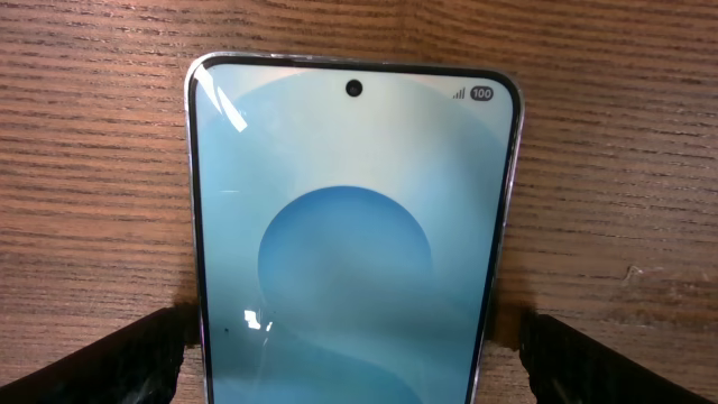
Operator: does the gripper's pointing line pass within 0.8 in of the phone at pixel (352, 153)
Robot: no
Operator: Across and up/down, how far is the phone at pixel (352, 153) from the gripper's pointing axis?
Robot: left by 1 mm; up by 45 mm
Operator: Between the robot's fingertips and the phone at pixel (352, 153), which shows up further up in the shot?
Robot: the phone at pixel (352, 153)
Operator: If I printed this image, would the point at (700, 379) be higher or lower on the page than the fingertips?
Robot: lower
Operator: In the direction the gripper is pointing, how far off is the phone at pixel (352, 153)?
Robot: 12 mm
